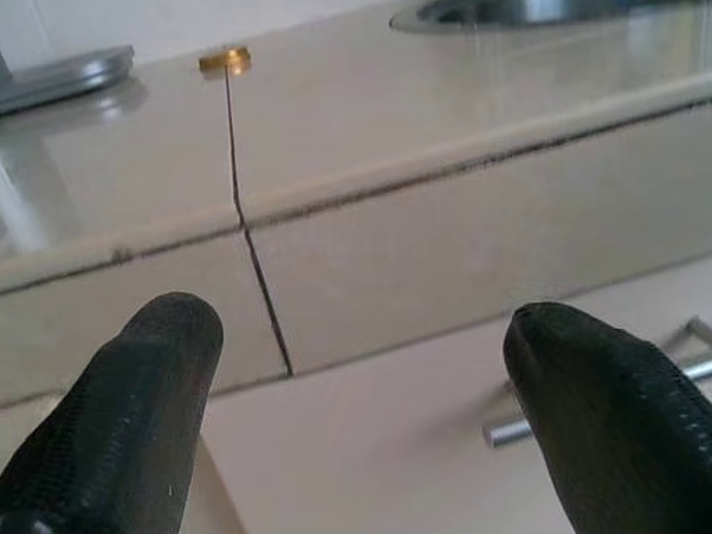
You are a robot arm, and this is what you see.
what's the real distance the spot at (342, 488) to the spot at (436, 2)
(in cm) Format: JSON
=> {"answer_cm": 53.8}
How much farther from the camera is the spot at (436, 2) than the spot at (342, 488) in cm? Format: JSON
=> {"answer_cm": 33.9}
What distance separates the spot at (204, 189) from the camera in cm? Format: JSON
=> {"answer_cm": 22.4}
